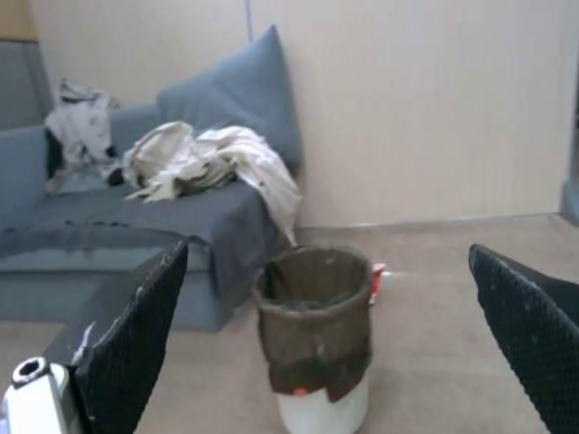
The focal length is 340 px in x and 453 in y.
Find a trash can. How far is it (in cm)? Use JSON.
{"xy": [311, 293], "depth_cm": 79.9}
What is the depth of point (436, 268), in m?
1.186
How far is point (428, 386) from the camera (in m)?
0.764
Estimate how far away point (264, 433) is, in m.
0.721
